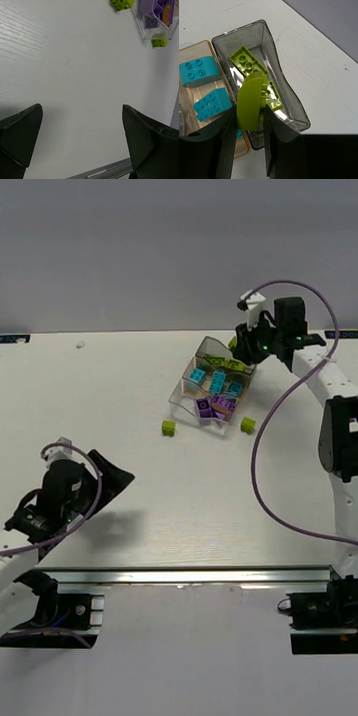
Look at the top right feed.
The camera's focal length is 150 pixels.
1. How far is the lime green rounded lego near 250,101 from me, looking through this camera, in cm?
12.4 cm.
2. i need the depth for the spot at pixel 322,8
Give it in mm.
285 mm.
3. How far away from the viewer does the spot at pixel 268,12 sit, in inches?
10.9 in.
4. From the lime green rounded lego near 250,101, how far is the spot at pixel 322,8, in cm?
25.8 cm.
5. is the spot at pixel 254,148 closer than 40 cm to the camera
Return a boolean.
True
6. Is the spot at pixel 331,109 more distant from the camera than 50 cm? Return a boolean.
False
